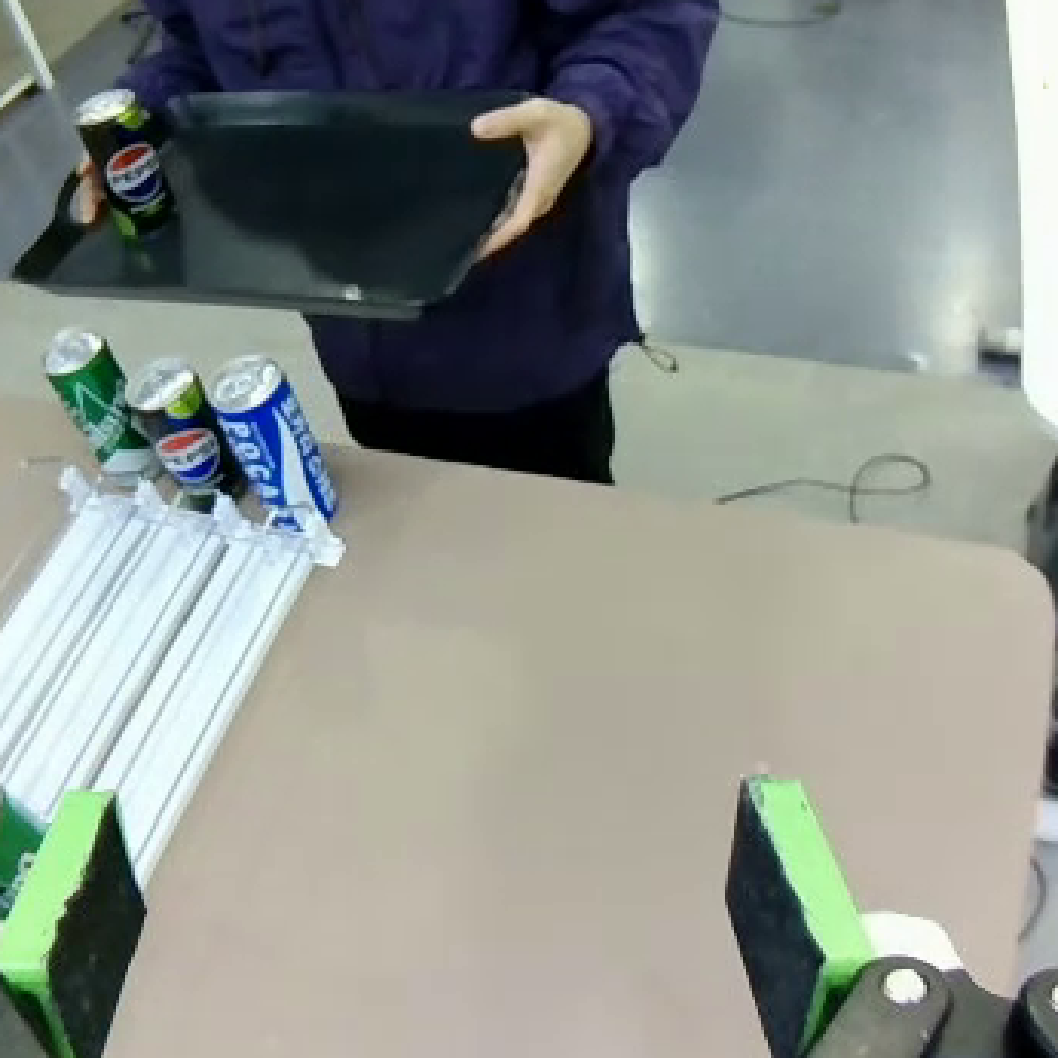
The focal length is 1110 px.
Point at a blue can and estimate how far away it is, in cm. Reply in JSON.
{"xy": [255, 402], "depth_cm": 69.4}
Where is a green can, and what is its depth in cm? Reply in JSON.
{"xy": [84, 371], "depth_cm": 76.5}
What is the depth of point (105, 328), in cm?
254.1
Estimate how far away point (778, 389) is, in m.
2.023
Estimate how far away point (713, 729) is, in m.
0.617
